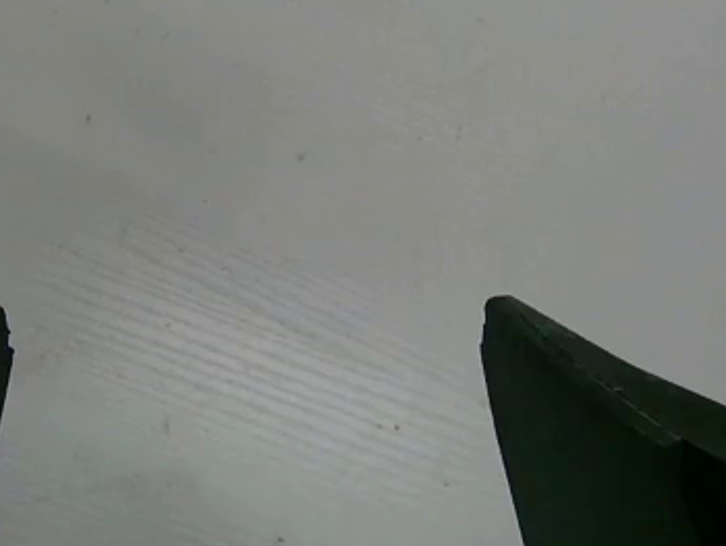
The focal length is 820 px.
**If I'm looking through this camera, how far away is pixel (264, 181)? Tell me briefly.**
32.7 centimeters.

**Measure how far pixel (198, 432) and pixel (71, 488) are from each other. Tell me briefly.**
Approximately 4.7 centimeters.

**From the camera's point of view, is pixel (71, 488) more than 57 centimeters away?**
no

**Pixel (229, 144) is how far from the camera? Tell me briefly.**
Depth: 32.6 centimeters.

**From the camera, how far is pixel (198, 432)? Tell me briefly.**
The depth is 29.5 centimeters.

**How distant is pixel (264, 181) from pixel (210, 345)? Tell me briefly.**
It comes to 7.0 centimeters.

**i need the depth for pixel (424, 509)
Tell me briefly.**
Approximately 31.7 centimeters.

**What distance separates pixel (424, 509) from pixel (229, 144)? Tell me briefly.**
Close to 15.9 centimeters.

